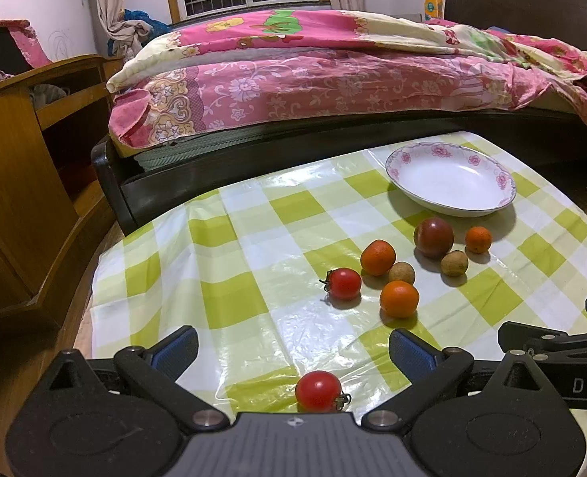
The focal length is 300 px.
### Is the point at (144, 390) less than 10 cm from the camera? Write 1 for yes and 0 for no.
1

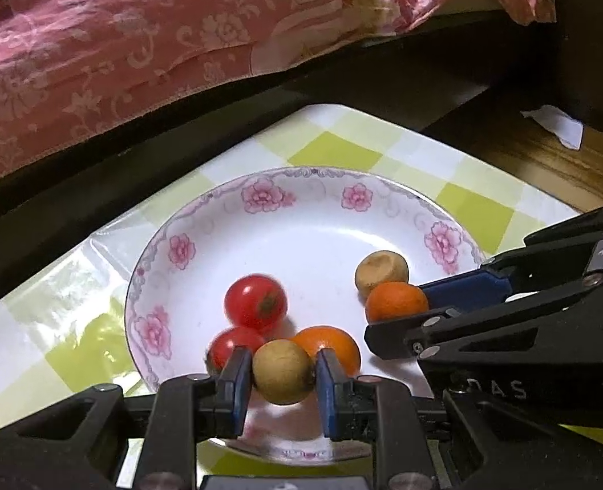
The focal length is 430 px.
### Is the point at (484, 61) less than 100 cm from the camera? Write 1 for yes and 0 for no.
1

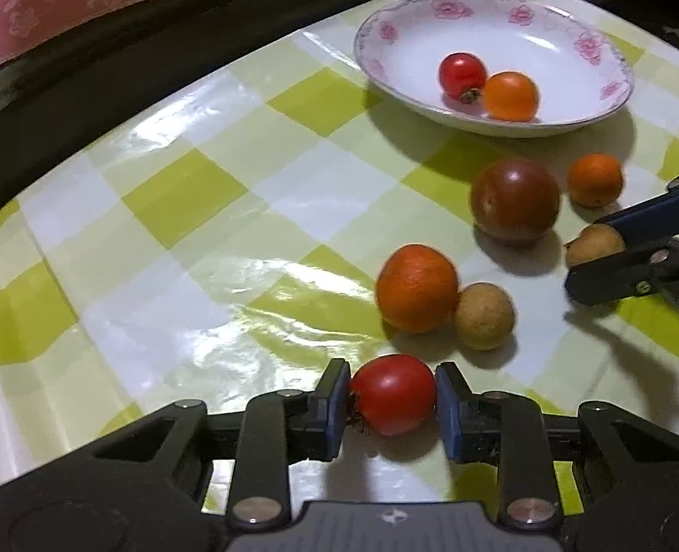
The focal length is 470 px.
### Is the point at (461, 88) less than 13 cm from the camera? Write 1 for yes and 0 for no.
0

